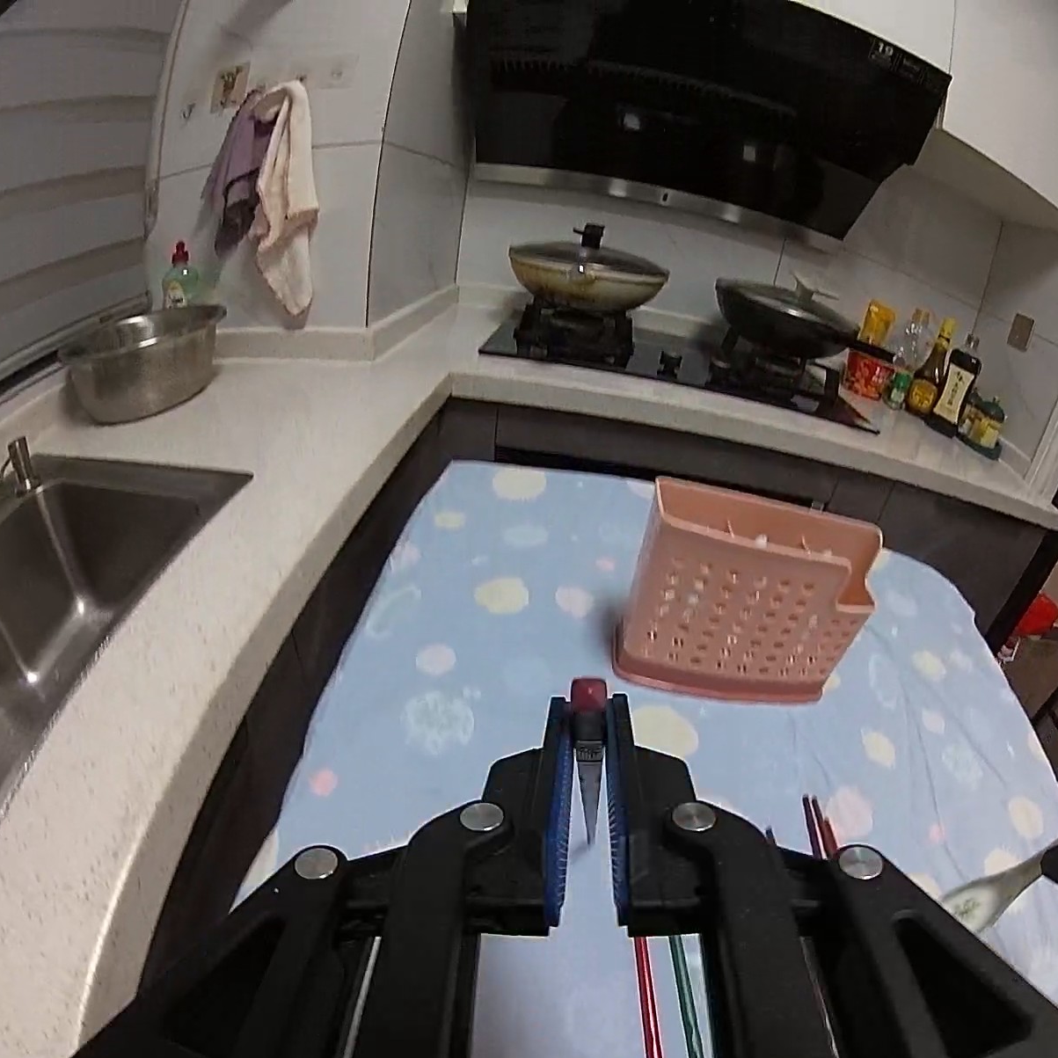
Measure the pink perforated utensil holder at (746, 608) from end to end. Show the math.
Actual span ≈ 16.0 cm
Edges: (724, 700), (772, 499)
Span in the image = √((772 − 724)² + (700 − 499)²) = 207 px
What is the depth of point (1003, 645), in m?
1.142
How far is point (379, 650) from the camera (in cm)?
38.7
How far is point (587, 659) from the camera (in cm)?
42.1
